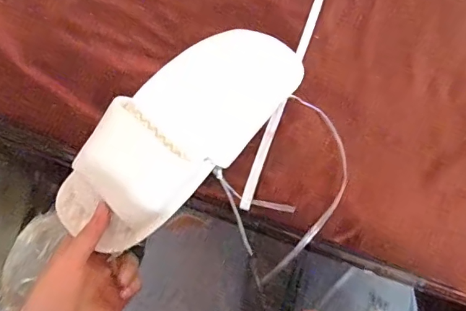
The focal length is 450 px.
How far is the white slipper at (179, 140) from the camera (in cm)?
41.0
